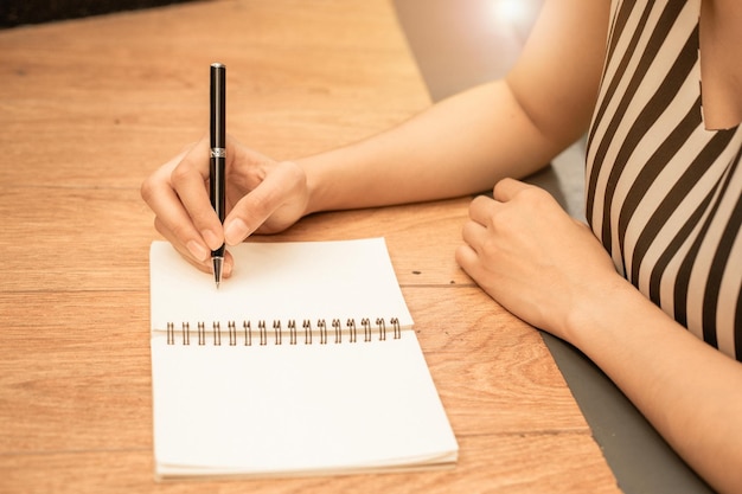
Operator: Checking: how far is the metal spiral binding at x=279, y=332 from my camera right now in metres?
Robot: Estimated at 0.842m.
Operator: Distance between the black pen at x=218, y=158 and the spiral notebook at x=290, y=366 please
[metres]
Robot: ~0.147m
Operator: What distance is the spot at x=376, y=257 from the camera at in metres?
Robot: 0.936m.
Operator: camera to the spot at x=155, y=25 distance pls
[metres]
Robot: I'd say 1.323m.
